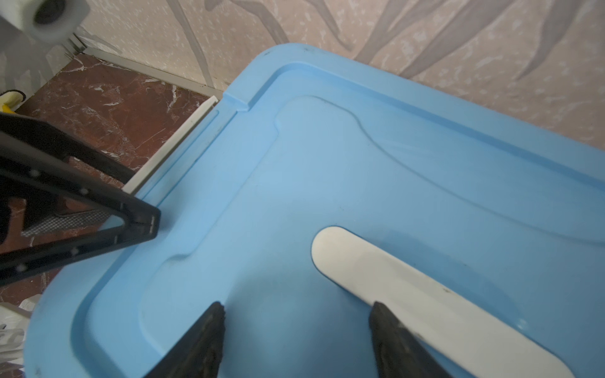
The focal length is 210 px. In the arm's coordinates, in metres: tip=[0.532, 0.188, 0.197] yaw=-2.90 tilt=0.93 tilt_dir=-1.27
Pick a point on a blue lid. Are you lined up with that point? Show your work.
Blue lid: at (326, 142)
Spot straight below the gripper: (292, 311)
Offset right in the image ≈ 0.021 m
Offset up in the image ≈ 0.088 m
Image right, in the arm's axes = (cos(yaw), sin(yaw)) = (cos(-2.90), sin(-2.90)) = (-0.971, -0.239)
Image up, in the arm's axes = (-sin(yaw), cos(yaw)) = (0.239, -0.971)
Move = offset right · image right + offset up · image up = 0.021 · (-0.971, -0.239) + 0.088 · (0.239, -0.971) = (0.001, -0.090) m
Target = tip + move = (0.532, 0.188) + (0.001, -0.090) = (0.533, 0.098) m
Distance to move = √(0.001² + (-0.090)²) = 0.090 m
Lined up (within 0.02 m)? 0.090 ≥ 0.02, so no
